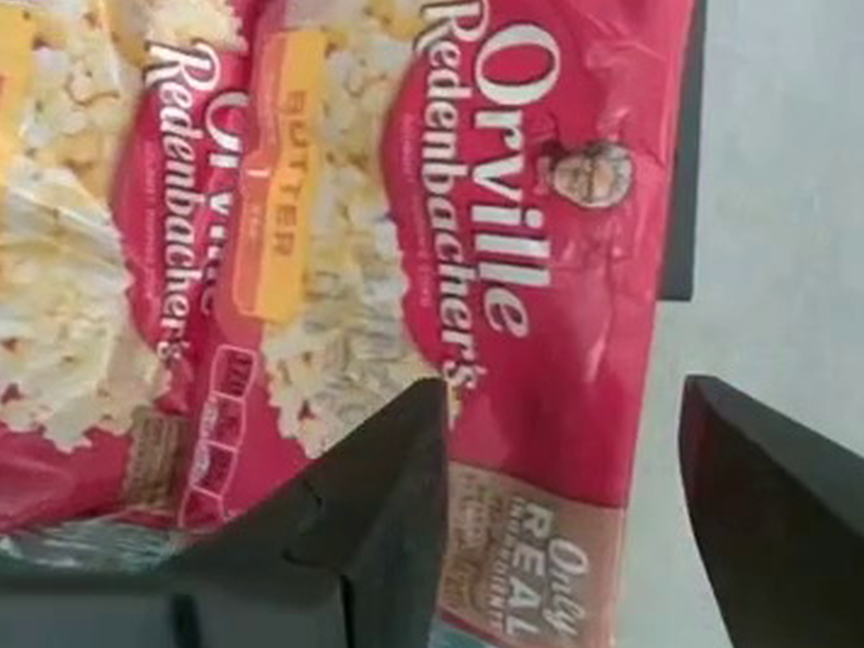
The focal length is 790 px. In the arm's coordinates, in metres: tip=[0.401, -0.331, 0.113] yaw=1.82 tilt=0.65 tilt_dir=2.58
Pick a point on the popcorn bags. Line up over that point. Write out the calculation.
Popcorn bags: at (263, 202)
Going straight down, the gripper lands at: (480, 400)
Offset right in the image ≈ -0.026 m
Offset up in the image ≈ 0.037 m
Image right, in the arm's axes = (cos(yaw), sin(yaw)) = (cos(1.82), sin(1.82)) = (-0.247, 0.969)
Image up, in the arm's axes = (-sin(yaw), cos(yaw)) = (-0.969, -0.247)
Move = offset right × image right + offset up × image up = -0.026 × (-0.247, 0.969) + 0.037 × (-0.969, -0.247) = (-0.029, -0.034) m
Target = tip + move = (0.401, -0.331) + (-0.029, -0.034) = (0.372, -0.365) m
Length of the move = √((-0.029)² + (-0.034)²) = 0.045 m
Already lined up (within 0.02 m)? 0.045 ≥ 0.02, so no
